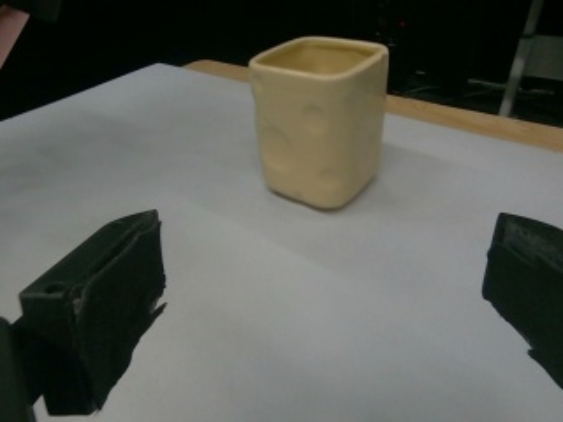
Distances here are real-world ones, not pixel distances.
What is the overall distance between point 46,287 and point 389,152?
1.147 ft

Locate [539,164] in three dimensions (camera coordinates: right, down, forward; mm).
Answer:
(230, -42, 337)

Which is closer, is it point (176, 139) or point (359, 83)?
point (359, 83)

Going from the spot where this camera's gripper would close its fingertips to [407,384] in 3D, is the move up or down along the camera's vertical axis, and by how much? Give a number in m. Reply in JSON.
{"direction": "down", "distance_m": 0.080}

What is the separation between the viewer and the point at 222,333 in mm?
227

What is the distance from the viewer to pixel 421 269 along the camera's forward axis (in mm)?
252

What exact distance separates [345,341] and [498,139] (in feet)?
0.920

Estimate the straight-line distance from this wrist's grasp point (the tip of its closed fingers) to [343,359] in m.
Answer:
0.122

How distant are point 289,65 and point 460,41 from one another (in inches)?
58.06

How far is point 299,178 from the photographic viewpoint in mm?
293

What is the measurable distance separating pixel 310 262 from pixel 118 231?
0.195m

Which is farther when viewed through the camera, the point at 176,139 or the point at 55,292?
the point at 176,139

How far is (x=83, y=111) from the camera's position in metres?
0.515

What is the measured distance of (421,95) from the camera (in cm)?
193.5

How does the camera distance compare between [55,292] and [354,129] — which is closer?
[55,292]

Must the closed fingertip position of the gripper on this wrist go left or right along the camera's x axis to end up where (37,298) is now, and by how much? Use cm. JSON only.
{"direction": "left", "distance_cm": 4.8}

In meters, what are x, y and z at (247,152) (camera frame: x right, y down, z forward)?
(-0.035, -0.061, 0.394)

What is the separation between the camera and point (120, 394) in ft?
0.662

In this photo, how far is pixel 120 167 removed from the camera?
1.274 feet

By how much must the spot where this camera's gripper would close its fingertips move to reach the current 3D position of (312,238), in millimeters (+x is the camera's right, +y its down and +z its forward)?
(13, 12, 173)

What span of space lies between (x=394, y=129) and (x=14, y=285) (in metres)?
0.369

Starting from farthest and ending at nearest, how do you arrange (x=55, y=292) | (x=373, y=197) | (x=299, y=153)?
1. (x=373, y=197)
2. (x=299, y=153)
3. (x=55, y=292)

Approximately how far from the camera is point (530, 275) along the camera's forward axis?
3.09 inches

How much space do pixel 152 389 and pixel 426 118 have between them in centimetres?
41.3

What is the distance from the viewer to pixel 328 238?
0.283 m

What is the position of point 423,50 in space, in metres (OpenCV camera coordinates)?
(0.618, -0.703, 1.655)

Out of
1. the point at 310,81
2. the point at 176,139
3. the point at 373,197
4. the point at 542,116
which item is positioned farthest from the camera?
the point at 542,116
